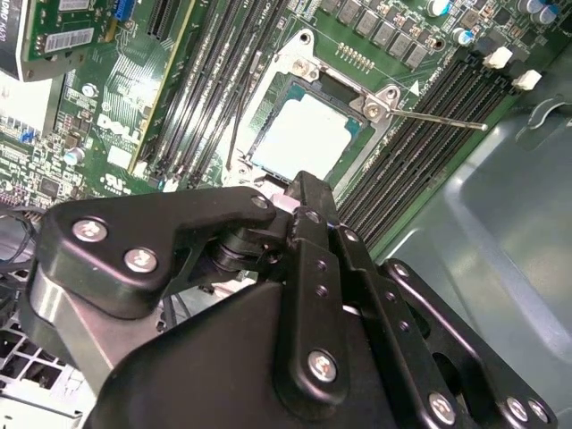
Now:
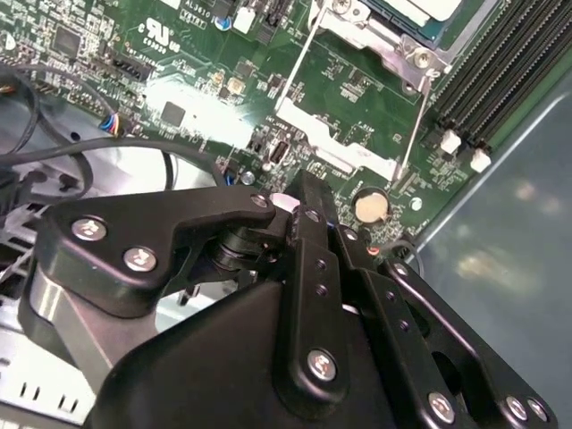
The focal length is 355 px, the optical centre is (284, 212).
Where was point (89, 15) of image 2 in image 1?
[64, 171]
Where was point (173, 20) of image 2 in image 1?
[125, 175]
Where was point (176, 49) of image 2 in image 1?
[129, 192]
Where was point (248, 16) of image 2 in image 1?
[172, 185]
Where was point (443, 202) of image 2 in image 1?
hidden
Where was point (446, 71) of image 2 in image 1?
hidden
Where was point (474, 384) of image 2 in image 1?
on the gripper
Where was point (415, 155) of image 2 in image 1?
hidden
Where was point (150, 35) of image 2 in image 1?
[109, 183]
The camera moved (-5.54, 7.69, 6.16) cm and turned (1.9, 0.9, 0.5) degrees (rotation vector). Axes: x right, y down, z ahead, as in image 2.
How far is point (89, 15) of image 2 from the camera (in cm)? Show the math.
Same point in image 1: (64, 171)
Lens distortion: small
Without the rotation = (64, 171) rotated by (-1.9, -0.9, -0.5) degrees = (57, 184)
Parallax in y = 184 - 15 = 169 px
Pixels from centre = 184 - 212 = -28 px
Depth = (focal length * move down - pixels from centre * move ahead) / parallax = (355 * 7.69 - (-28) * 6.16) / 169 = (2729.95 - (-172.48)) / 169 = 2902.43 / 169 = 17.2 cm
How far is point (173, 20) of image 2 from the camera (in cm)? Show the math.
Same point in image 1: (125, 175)
Lens distortion: small
Without the rotation = (125, 175) rotated by (-1.9, -0.9, -0.5) degrees = (118, 188)
Parallax in y = 188 - 20 = 168 px
Pixels from centre = 188 - 212 = -24 px
Depth = (focal length * move down - pixels from centre * move ahead) / parallax = (355 * 7.69 - (-24) * 6.16) / 168 = (2729.95 - (-147.84)) / 168 = 2877.79 / 168 = 17.1 cm
